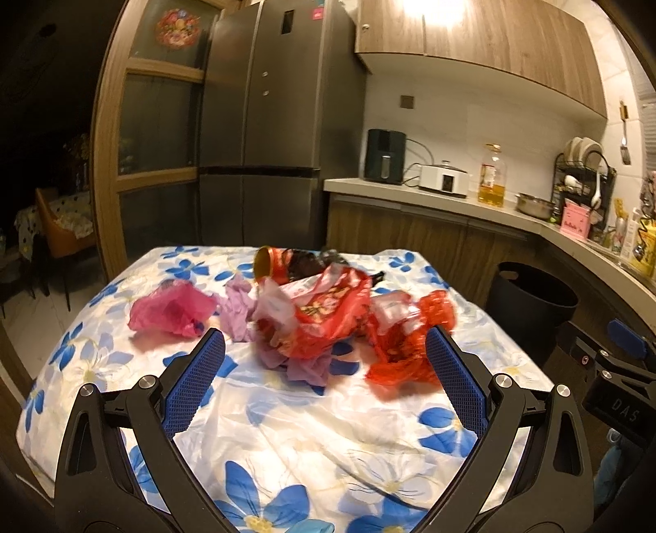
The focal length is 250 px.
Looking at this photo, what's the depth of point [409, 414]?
~22.3 cm

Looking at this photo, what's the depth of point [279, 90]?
~85.9 cm

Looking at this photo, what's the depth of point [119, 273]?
~88.6 cm

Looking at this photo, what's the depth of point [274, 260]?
~39.5 cm

